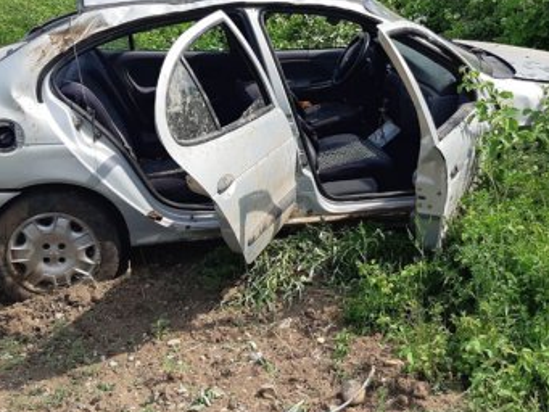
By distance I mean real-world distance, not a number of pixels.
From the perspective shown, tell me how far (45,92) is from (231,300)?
1.53m

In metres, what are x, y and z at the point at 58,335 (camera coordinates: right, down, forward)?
(-1.17, 0.70, 4.07)

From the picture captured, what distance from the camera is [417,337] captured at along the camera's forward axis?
354 cm

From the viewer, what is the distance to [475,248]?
12.0 feet

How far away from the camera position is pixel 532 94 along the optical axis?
4.55m

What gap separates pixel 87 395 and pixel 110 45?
7.86 ft

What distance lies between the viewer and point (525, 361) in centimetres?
296

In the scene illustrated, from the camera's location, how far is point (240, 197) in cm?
347

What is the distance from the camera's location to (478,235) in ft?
12.4

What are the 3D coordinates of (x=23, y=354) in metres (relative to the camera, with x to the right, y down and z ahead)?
(-1.33, 0.79, 4.00)

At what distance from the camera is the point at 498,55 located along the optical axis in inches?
203

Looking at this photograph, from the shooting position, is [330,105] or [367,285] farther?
[330,105]

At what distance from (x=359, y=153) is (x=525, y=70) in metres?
1.33

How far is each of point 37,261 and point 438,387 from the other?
236 centimetres

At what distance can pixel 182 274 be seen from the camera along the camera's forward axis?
14.7 feet

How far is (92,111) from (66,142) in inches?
11.1

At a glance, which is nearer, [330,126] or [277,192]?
[277,192]

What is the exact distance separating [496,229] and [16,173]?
257 centimetres

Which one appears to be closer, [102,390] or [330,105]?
[102,390]

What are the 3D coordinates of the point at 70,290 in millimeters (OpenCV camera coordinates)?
(-1165, 482, 4280)

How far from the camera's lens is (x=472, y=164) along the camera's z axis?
4181 millimetres
